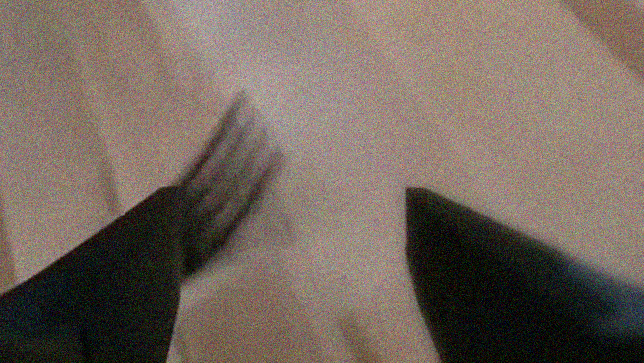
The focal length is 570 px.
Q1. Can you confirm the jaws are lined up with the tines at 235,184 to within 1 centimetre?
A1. No

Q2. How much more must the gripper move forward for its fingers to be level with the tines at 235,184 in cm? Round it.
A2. 5 centimetres

